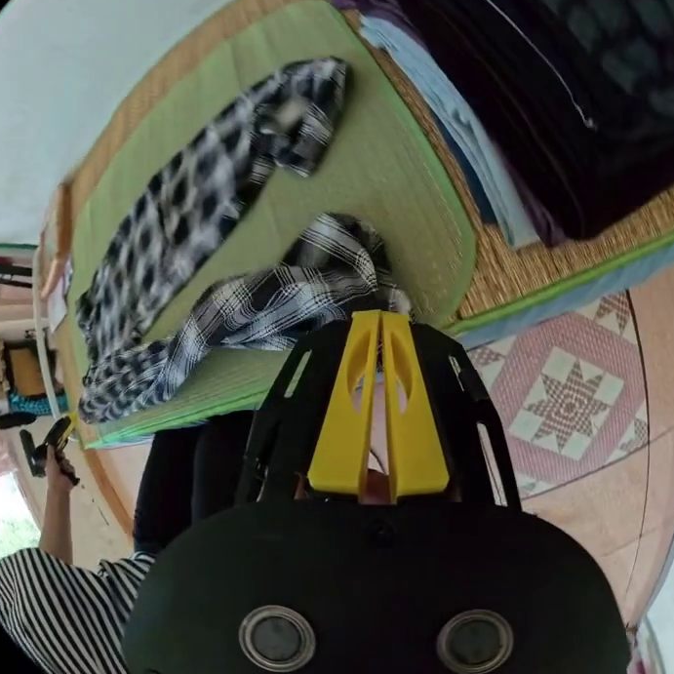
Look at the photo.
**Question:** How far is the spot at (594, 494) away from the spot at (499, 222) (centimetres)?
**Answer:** ~108.1 centimetres

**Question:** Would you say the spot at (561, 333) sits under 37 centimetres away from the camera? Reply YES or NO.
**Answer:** NO

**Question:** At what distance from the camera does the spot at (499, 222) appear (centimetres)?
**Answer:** 19.5 centimetres or so.

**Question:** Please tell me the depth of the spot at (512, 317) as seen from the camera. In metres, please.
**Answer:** 0.217 metres, roughly.

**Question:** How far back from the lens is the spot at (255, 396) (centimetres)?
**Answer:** That's 33.7 centimetres.

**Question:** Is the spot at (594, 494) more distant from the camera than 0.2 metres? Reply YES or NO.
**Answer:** YES

